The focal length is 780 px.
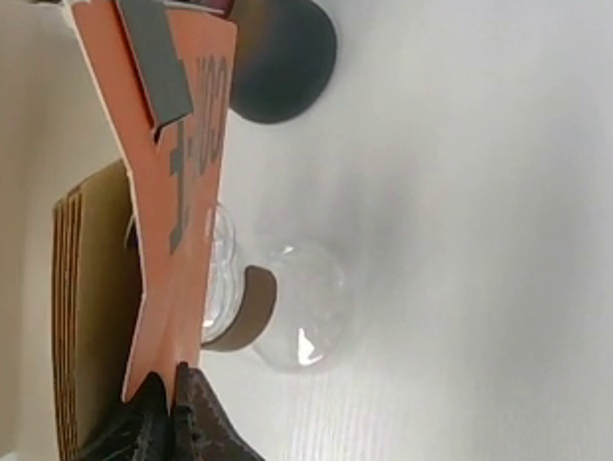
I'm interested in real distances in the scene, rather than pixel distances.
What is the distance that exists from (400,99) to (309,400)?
0.196 m

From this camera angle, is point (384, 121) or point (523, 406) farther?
point (384, 121)

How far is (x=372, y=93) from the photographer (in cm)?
51.1

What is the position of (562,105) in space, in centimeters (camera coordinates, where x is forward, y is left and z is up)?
(44.9, -13.7, 6.7)

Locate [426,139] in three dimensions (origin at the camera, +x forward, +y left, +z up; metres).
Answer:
(0.486, -0.070, 0.054)

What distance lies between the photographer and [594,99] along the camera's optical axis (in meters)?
0.441

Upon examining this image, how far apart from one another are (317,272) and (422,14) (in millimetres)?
173

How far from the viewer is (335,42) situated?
0.531m

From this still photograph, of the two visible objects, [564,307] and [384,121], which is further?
[384,121]

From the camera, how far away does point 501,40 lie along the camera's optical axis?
1.558 feet

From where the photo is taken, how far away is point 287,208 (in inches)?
20.73

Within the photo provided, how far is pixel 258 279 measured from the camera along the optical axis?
1.365 feet

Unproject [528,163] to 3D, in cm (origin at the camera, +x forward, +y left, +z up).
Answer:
(45.1, -12.1, 3.6)

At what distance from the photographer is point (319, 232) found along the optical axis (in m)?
0.511

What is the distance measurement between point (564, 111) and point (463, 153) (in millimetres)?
57

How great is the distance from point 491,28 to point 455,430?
9.17 inches

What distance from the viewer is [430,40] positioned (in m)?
0.499

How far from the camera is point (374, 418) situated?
464mm

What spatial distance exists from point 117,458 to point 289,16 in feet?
1.431

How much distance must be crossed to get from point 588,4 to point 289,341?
0.847ft
